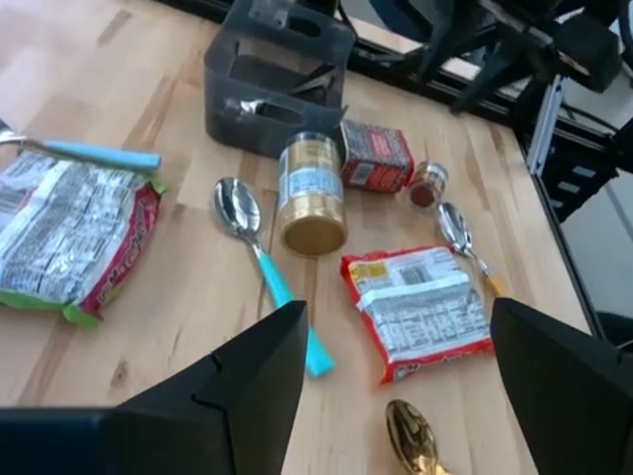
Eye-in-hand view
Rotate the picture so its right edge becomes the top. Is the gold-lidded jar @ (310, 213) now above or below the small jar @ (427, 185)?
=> below
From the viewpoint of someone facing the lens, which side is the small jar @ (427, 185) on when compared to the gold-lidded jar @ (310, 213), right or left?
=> left
